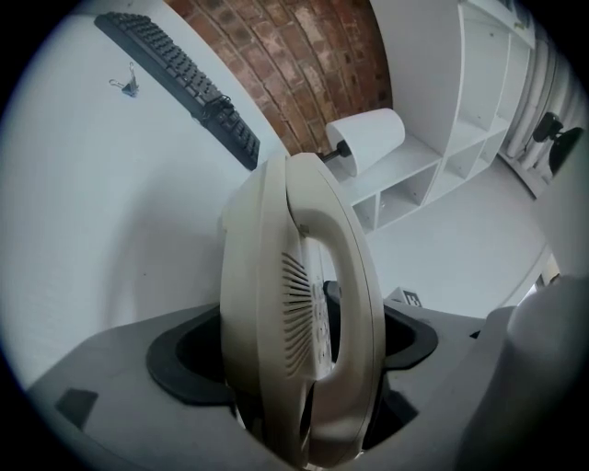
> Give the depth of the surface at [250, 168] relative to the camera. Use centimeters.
~26.9 cm
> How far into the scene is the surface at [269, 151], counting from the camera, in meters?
~0.373 m
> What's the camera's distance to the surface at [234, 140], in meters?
~0.215 m
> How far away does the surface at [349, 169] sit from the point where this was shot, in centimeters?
~38.2 cm
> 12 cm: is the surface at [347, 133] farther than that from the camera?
yes
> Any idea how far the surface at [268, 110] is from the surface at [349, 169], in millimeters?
~322 mm
